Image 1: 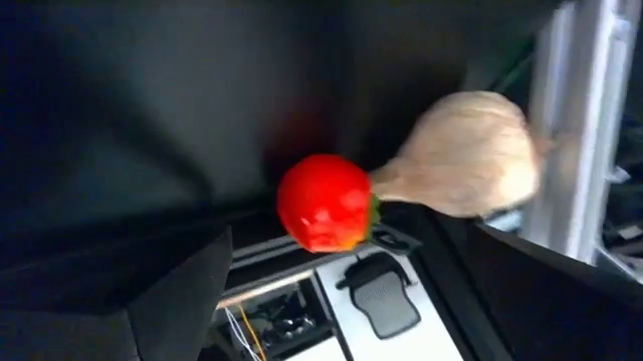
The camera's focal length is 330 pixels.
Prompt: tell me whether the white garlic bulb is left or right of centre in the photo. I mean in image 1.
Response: right

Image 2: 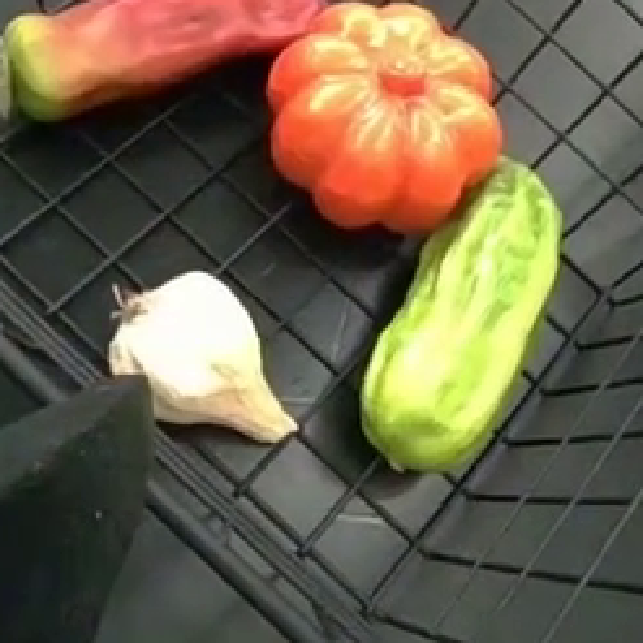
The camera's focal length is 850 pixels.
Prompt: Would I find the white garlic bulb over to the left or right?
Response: left

